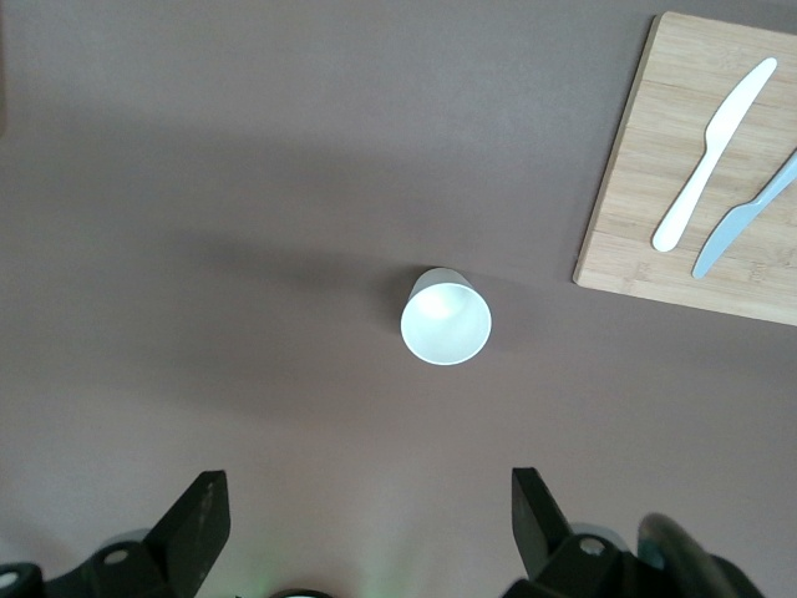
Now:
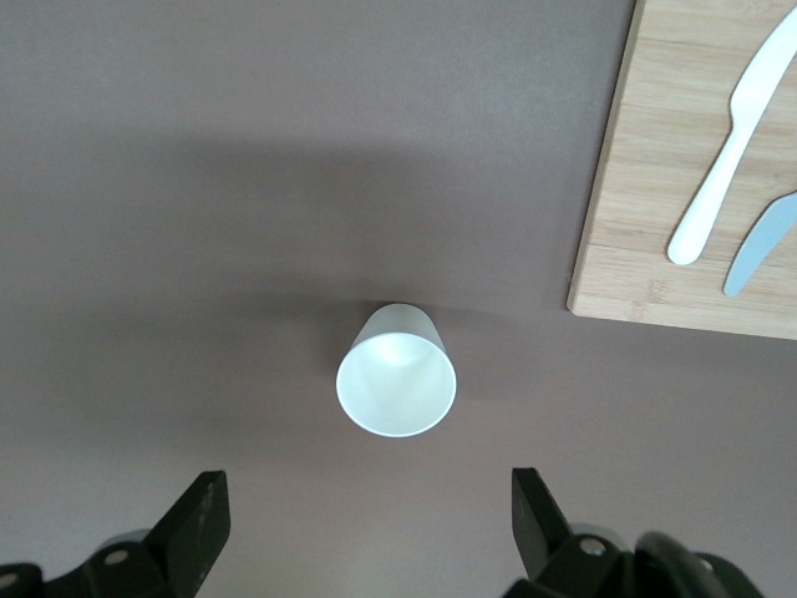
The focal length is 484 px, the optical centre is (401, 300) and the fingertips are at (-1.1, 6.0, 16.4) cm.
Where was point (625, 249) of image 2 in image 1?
[621, 237]
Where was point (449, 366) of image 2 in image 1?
[488, 311]
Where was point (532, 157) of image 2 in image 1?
[556, 161]
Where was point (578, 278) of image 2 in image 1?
[583, 257]
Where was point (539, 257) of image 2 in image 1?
[555, 238]
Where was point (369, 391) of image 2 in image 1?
[418, 331]
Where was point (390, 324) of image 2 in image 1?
[442, 278]
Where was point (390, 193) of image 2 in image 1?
[444, 181]
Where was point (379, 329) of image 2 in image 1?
[434, 281]
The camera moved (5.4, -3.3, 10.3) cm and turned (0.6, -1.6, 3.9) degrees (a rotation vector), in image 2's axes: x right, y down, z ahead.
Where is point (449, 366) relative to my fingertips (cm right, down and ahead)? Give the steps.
Match in image 1: (488, 311)
Lens distortion: small
With the camera's turn undone = (488, 311) rotated by (-0.6, 1.6, -3.9) degrees = (503, 310)
Parallax in y = 310 - 366 = -56 px
Pixels from centre = 310 - 300 = 10 px
Depth = (focal length × move down - pixels from centre × move ahead) / parallax = (484 × (-3.3) - 10 × 10.3) / (-56) = (-1597.2 - 103) / (-56) = -1700.2 / (-56) = 30.4 cm
Right of the camera = (x - centre x) × depth / focal length = (449 - 401) × 30.4 / 484 = 3.0 cm
Down from the camera = (y - centre y) × depth / focal length = (366 - 300) × 30.4 / 484 = 4.1 cm
From the fingertips = (right, down, depth) - fingertips = (3.0, 4.1, 30.4) - (-1.1, 6.0, 16.4) = (4.1, -1.9, 14.0) cm
If I closed now, would that point be between the fingertips? no
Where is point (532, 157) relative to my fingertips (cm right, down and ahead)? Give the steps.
Match in image 1: (556, 161)
Lens distortion: small
With the camera's turn undone = (556, 161) rotated by (-0.6, 1.6, -3.9) degrees = (561, 154)
Parallax in x = 561 - 532 = 29 px
Pixels from centre = 561 - 401 = 160 px
Depth = (focal length × move right - pixels from centre × move ahead) / parallax = (484 × 5.4 - 160 × 10.3) / 29 = (2613.6 - 1648) / 29 = 965.6 / 29 = 33.3 cm
Right of the camera = (x - centre x) × depth / focal length = (532 - 401) × 33.3 / 484 = 9.0 cm
Down from the camera = (y - centre y) × depth / focal length = (157 - 300) × 33.3 / 484 = -9.8 cm
From the fingertips = (right, down, depth) - fingertips = (9.0, -9.8, 33.3) - (-1.1, 6.0, 16.4) = (10.1, -15.8, 16.9) cm
If I closed now, would that point be between the fingertips? no
